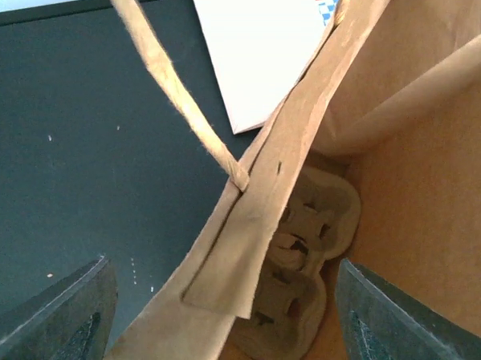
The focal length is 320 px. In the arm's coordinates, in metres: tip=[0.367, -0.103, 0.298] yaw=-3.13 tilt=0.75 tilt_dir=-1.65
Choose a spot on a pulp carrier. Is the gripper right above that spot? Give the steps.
Pulp carrier: pixel (308, 240)
Going straight down, the gripper lands at: (208, 270)
Error right in the picture ≈ 0.107 m
Error up in the picture ≈ 0.032 m
Picture right, in the arm's axes = (cos(yaw), sin(yaw)) = (cos(-3.13), sin(-3.13)) = (-1.000, -0.012)
Picture up, in the arm's axes = (-sin(yaw), cos(yaw)) = (0.012, -1.000)
Move = error right × picture right + error up × picture up = 0.107 × (-1.000, -0.012) + 0.032 × (0.012, -1.000) = (-0.107, -0.033) m
Target = tip + move = (0.367, -0.103) + (-0.107, -0.033) = (0.260, -0.136) m
Length of the move = √((-0.107)² + (-0.033)²) = 0.112 m
Lined up (within 0.02 m)? 0.112 ≥ 0.02, so no
